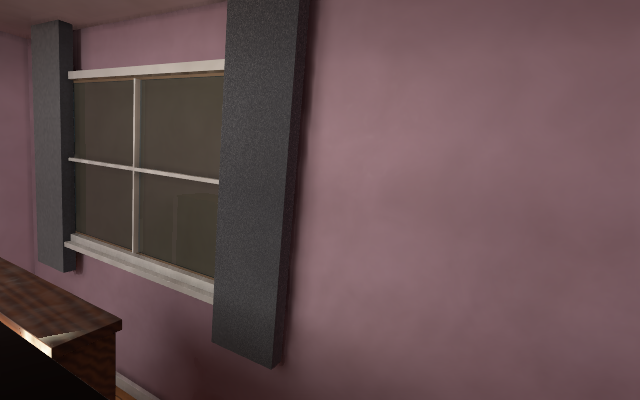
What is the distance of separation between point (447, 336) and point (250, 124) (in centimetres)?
134.9

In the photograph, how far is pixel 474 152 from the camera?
125.8cm

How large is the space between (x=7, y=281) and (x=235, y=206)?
890 millimetres

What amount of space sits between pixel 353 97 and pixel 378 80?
0.136 metres

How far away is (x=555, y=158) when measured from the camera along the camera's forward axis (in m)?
1.140

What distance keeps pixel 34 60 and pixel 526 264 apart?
11.848ft

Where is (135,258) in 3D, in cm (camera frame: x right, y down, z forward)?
(-129.0, 40.9, 217.2)

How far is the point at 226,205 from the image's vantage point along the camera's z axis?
1675 mm

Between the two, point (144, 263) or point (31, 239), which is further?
point (31, 239)

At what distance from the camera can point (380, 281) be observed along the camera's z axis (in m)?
1.481

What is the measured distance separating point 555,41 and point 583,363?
3.874ft

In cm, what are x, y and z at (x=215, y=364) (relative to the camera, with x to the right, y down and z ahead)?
(-68.6, 108.0, 204.0)

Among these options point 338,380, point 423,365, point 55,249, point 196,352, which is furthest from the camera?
point 55,249

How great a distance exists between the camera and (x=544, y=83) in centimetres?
113.7

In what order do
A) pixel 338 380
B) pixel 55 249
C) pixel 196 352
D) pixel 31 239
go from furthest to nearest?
1. pixel 31 239
2. pixel 55 249
3. pixel 196 352
4. pixel 338 380

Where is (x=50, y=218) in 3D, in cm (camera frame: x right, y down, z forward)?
(-222.8, 15.3, 256.7)

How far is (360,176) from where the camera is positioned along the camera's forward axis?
1486mm

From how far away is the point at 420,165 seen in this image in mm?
1357

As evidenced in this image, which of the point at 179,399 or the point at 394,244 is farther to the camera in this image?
the point at 179,399

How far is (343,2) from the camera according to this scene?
1458 millimetres

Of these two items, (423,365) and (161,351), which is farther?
(161,351)

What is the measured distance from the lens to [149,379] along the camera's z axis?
7.823 ft

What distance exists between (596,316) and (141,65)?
280.0 cm
